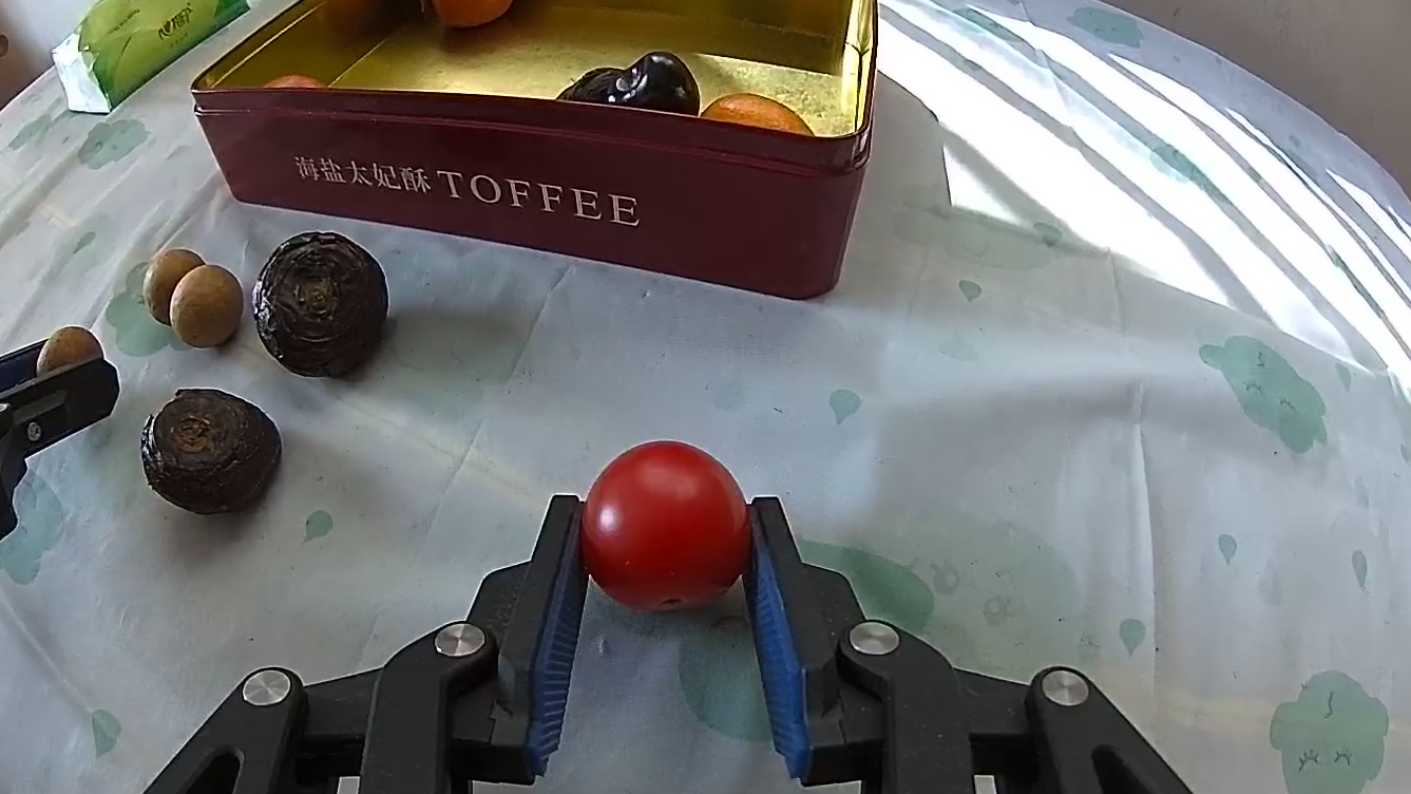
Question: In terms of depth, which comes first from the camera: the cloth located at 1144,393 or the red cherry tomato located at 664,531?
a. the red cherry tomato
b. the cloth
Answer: a. the red cherry tomato

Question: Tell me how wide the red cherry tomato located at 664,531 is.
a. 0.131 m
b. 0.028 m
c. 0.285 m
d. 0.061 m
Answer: b. 0.028 m

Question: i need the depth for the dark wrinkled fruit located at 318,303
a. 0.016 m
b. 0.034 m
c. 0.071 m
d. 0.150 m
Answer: d. 0.150 m

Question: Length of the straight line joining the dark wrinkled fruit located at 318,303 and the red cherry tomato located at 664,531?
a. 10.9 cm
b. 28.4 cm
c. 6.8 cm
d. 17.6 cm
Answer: a. 10.9 cm

